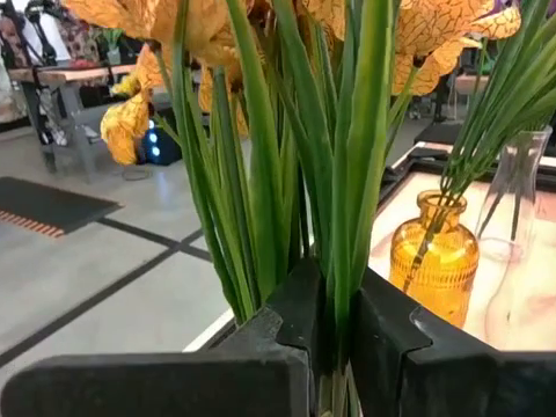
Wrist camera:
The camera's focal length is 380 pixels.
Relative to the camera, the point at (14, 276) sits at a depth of 198.1 centimeters.
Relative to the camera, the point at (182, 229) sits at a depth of 234.2 centimeters.
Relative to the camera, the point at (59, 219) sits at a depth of 255.4 centimeters.
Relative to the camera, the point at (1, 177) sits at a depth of 335.1 centimeters.
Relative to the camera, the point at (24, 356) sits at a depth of 147.8 centimeters.
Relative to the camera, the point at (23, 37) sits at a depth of 295.1 centimeters.
